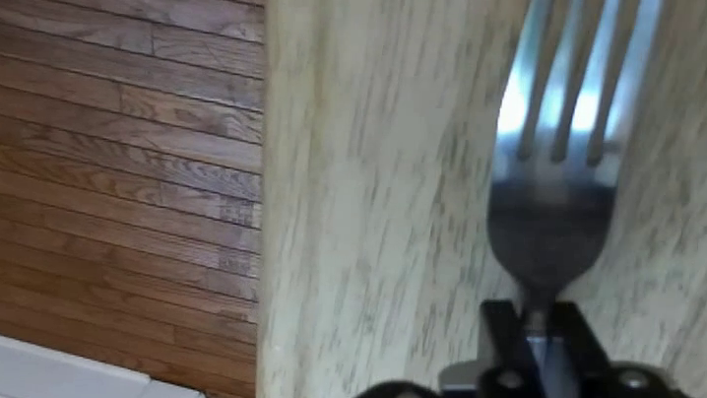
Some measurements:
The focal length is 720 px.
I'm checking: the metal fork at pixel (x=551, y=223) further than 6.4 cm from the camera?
yes
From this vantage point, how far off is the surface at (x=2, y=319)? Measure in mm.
I'd say 1762 mm.
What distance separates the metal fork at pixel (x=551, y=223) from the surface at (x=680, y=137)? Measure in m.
Roughly 0.032 m in a straight line.
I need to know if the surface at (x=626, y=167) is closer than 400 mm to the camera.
yes
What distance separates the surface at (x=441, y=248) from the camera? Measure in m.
It's 0.179 m away.
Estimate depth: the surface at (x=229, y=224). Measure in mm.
I'd estimate 1439 mm.
